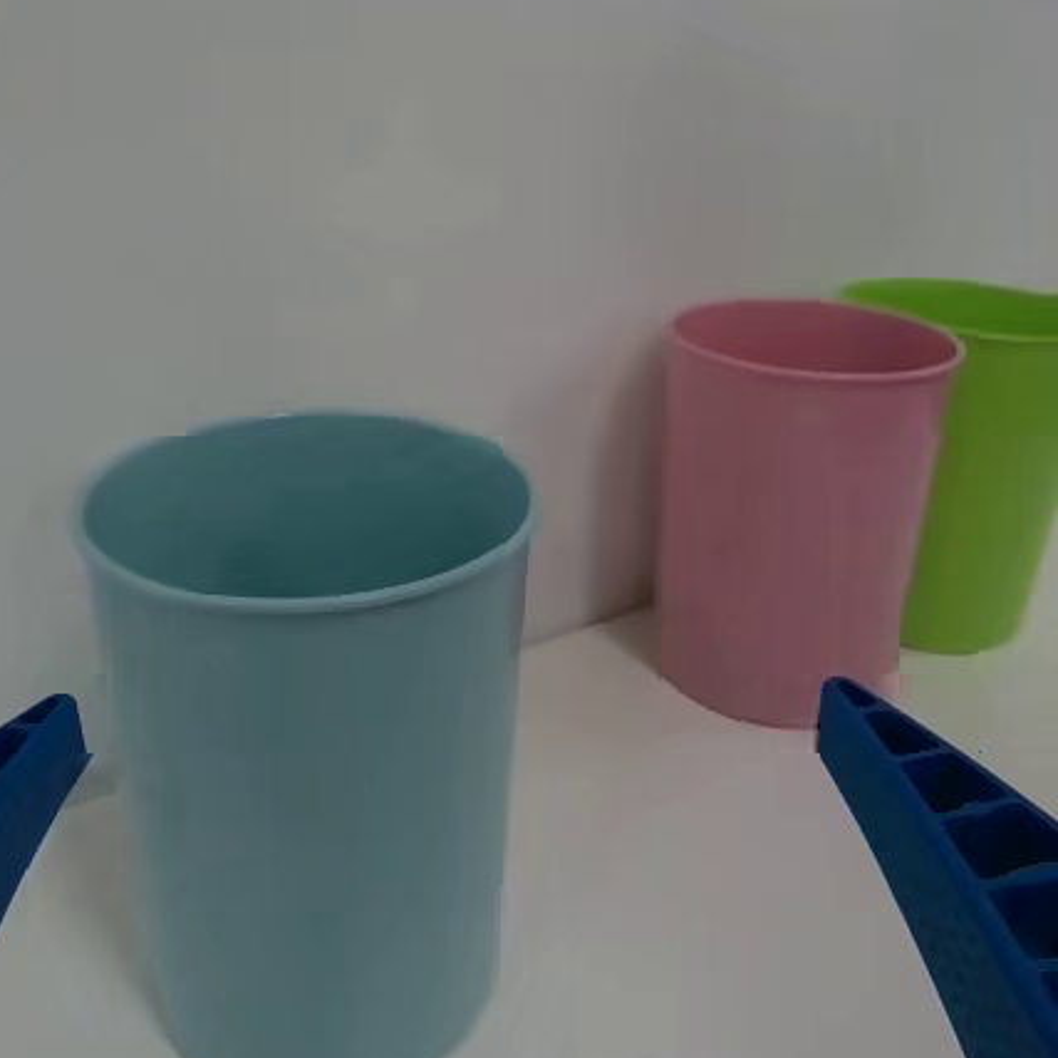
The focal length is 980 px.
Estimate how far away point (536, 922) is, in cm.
44.7
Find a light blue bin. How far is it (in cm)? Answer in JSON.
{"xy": [315, 808], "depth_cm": 31.1}
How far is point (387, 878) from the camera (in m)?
0.33
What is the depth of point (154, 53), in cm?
42.9
